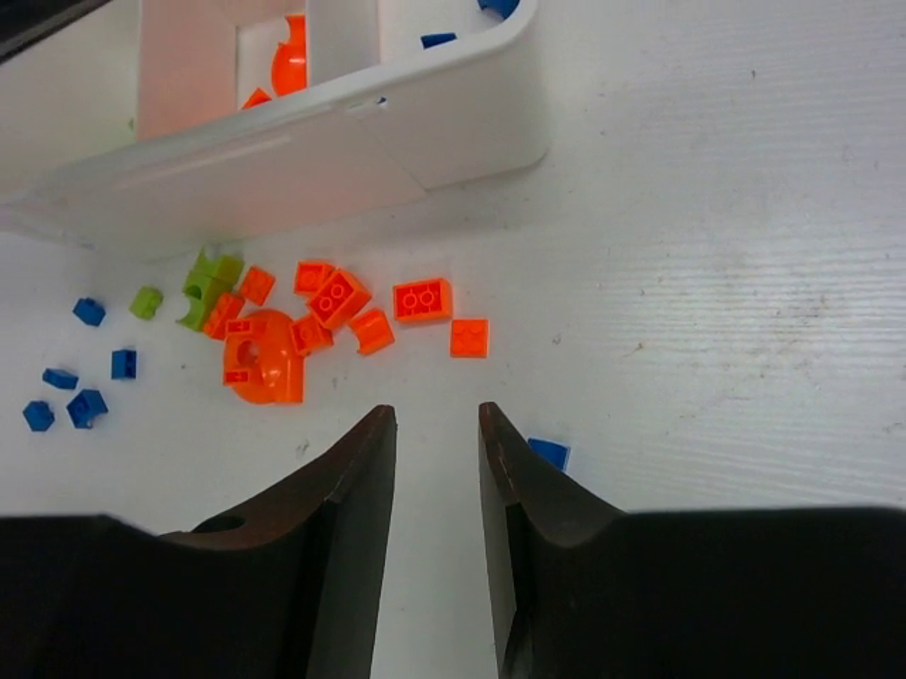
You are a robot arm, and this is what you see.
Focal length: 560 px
If this photo were rotated 180 degrees, would the blue lego at pixel (x=87, y=406) end up left of centre? Return JSON. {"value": "no"}
If someone at the camera is told to take the rightmost of the two, which do they pick, the small blue square brick at pixel (x=123, y=361) or the small orange lego at pixel (x=470, y=333)? Return JSON. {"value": "the small orange lego"}
To slide the small lime green lego at pixel (x=149, y=297) horizontally in the image until it touches the small orange lego at pixel (x=470, y=333), which way does the small lime green lego at pixel (x=149, y=297) move, right or left? Return JSON. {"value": "right"}
